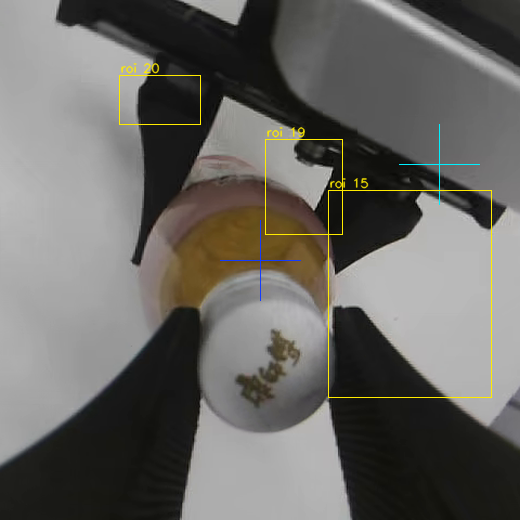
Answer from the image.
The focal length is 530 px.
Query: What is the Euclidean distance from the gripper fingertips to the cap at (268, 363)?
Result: ~0.017 m
